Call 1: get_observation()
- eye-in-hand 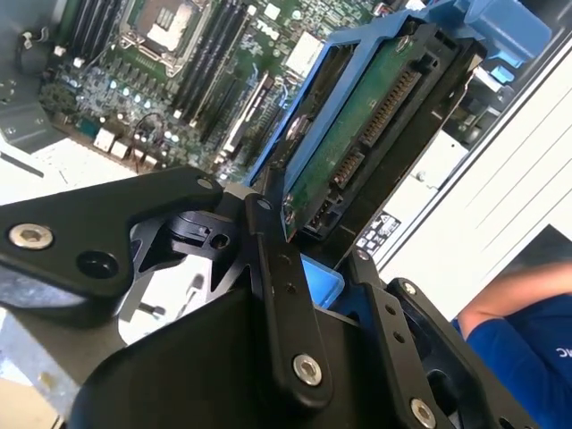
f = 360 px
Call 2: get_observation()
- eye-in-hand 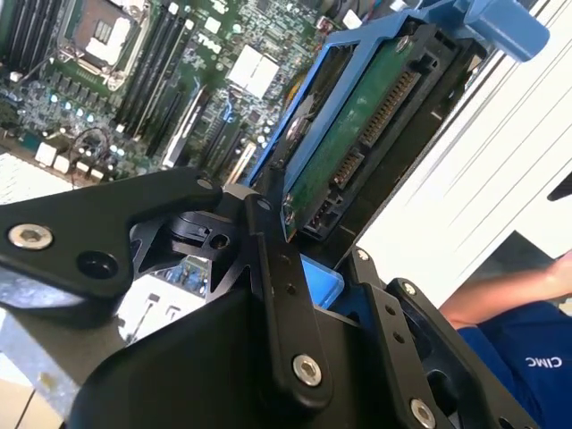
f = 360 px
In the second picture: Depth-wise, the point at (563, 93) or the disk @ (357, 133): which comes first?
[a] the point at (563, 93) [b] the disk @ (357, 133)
[b]
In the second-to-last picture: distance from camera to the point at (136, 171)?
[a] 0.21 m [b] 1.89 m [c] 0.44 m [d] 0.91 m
[c]
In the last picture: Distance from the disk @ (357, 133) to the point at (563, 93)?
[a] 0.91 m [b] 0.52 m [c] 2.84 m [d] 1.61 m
[b]
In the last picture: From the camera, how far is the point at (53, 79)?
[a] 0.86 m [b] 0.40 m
[b]
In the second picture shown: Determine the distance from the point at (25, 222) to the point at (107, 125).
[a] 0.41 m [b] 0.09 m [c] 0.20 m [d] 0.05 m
[a]
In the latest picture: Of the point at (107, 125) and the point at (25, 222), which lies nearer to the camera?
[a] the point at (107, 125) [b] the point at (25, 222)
[b]
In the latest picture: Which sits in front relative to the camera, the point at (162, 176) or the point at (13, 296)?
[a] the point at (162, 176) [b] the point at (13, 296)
[b]
